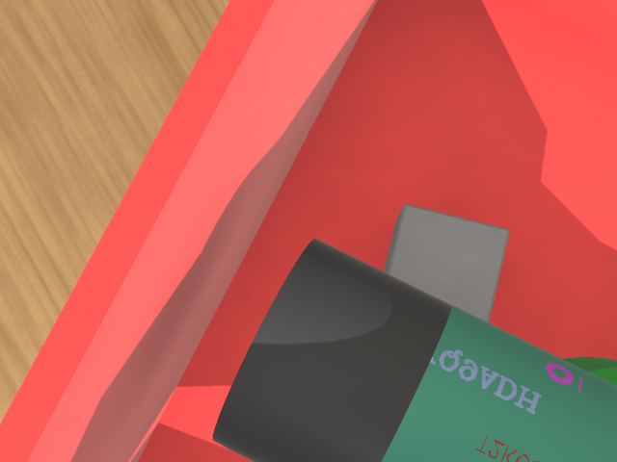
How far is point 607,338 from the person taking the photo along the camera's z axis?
1.224ft

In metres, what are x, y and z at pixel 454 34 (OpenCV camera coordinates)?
(0.053, -0.072, 0.390)

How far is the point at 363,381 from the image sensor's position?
0.253 meters

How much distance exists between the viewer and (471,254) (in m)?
0.343

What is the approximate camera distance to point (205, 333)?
14.69 inches

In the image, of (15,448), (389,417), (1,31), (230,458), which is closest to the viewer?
(15,448)

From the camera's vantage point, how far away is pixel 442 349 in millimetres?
259

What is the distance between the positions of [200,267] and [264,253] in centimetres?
8.7

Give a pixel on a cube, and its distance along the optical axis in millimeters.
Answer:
[448, 257], 342 millimeters

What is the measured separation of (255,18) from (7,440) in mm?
96

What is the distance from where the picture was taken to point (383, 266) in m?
0.377

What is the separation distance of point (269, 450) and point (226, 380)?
10.8 centimetres

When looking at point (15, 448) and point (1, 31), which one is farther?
point (1, 31)

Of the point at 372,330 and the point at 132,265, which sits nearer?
the point at 132,265

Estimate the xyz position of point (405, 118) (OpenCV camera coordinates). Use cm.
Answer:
(3.5, -4.0, 38.5)

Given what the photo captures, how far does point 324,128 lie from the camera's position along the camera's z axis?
38.5 centimetres

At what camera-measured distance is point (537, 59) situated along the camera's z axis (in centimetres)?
38.9
